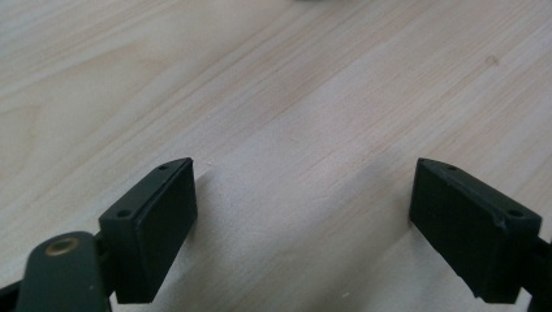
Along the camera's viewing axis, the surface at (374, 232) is 10.2 cm out.
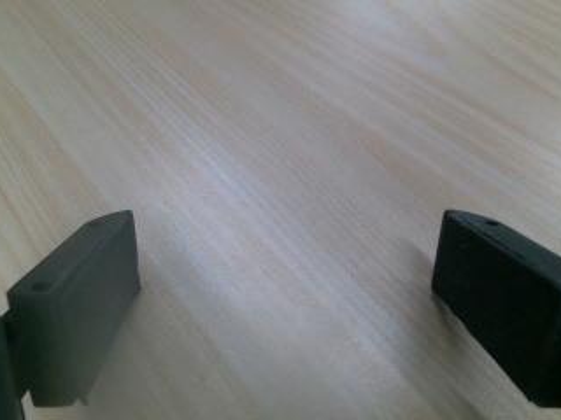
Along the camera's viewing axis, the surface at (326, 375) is 9.3 cm out.
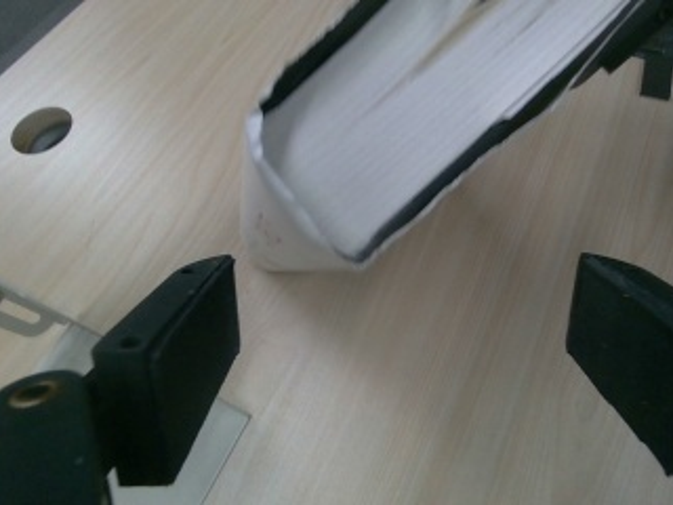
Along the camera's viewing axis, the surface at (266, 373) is 26.8 cm out.
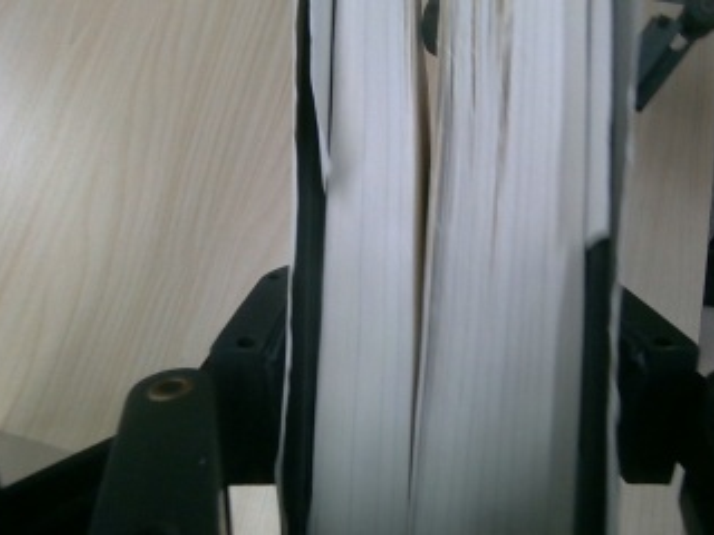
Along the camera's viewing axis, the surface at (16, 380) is 29.2 cm out.
